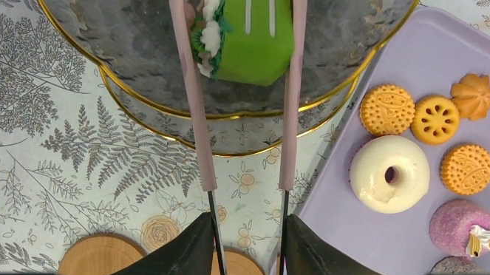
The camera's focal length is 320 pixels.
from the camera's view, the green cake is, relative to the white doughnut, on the left.
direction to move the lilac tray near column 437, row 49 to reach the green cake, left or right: left
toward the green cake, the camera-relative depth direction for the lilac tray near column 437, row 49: closer
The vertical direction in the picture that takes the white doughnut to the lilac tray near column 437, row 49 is up.
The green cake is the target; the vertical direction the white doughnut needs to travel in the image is up.
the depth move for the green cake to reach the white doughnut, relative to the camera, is farther
